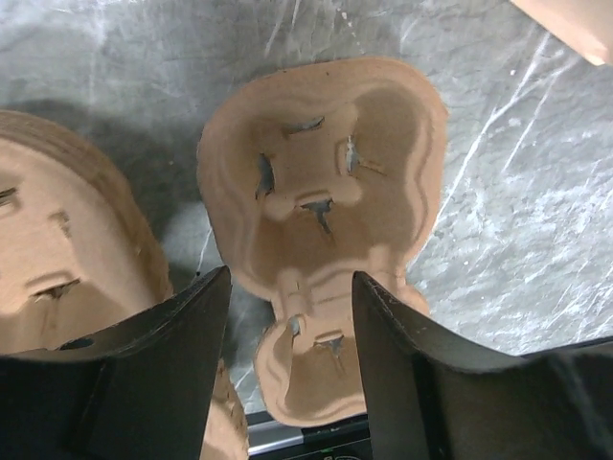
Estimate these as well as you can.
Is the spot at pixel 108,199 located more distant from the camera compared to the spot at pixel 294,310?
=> No.
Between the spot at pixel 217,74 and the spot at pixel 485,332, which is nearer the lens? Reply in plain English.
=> The nearer one is the spot at pixel 217,74.
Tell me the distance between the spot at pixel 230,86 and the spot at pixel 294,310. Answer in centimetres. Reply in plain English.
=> It's about 11.0 cm.
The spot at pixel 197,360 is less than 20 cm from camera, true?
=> Yes.
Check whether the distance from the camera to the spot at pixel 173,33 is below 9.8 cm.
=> No.
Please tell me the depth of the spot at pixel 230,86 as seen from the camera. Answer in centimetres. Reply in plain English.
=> It's about 16.9 cm away.
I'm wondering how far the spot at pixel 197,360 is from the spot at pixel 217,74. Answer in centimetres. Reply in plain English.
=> Close to 12.2 cm.
